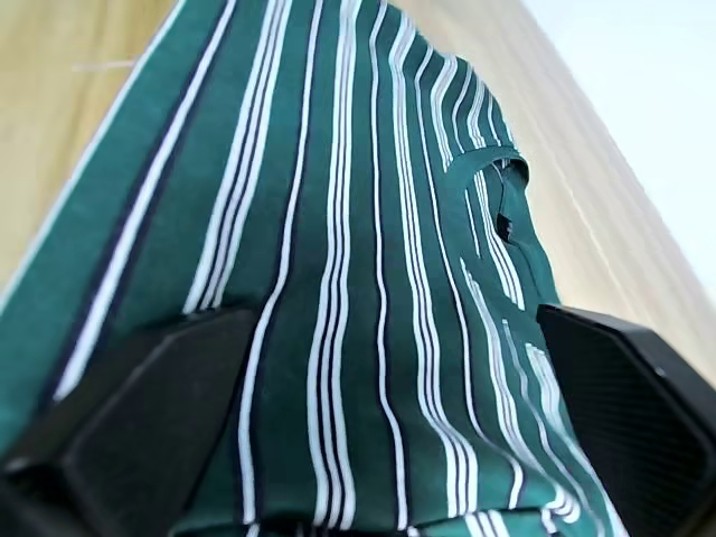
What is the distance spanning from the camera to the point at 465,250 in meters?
0.19

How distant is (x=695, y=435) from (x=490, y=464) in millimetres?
72

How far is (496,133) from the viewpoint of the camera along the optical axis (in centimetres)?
29.5

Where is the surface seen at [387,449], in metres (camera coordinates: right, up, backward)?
(0.007, -0.049, -0.102)

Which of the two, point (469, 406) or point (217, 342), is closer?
point (217, 342)

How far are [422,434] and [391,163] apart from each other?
0.433 feet

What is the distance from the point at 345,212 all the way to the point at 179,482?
106 millimetres

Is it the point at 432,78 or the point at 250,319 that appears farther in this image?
the point at 432,78

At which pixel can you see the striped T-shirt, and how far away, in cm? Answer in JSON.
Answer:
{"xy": [370, 213], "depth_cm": 15.2}

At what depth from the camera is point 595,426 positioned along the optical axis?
0.07 meters

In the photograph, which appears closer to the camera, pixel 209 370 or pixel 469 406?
pixel 209 370

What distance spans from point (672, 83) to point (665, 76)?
0.02 metres

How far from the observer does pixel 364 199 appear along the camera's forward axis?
153mm

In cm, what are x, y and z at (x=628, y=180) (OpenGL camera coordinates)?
(41.6, 16.7, -53.9)

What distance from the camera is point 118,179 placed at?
107 mm

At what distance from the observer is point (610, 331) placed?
6.9 cm

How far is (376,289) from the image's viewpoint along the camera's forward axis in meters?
0.13

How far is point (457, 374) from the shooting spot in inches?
5.39
